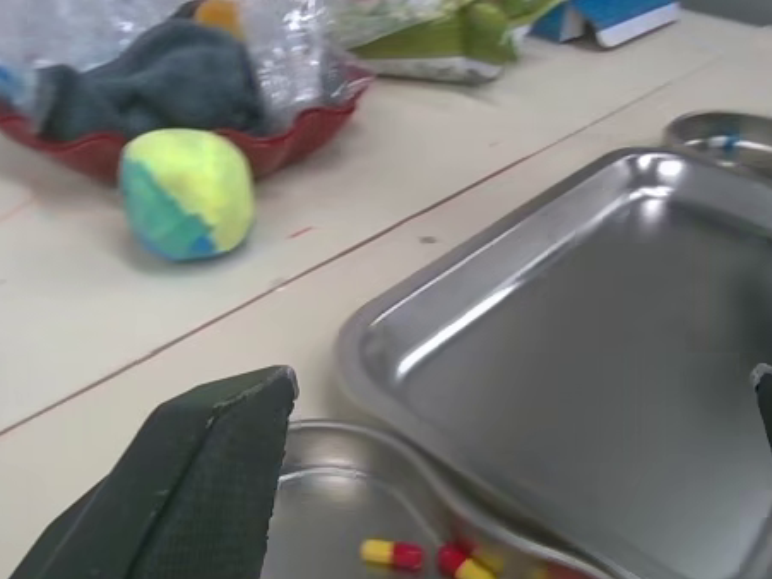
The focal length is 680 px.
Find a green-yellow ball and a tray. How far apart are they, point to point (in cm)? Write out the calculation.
Green-yellow ball: pixel (185, 180), depth ≈ 32.4 cm
Tray: pixel (570, 358), depth ≈ 31.7 cm
Difference in the image plane ≈ 20.4 cm
Depth difference = 32.4 − 31.7 = 0.7 cm
Straight-line distance = √(difference in the image plane² + depth difference²) = √(20.4² + 0.7²) = 20.4 cm
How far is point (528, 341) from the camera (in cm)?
32.6
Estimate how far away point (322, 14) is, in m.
0.42
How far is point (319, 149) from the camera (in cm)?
47.8
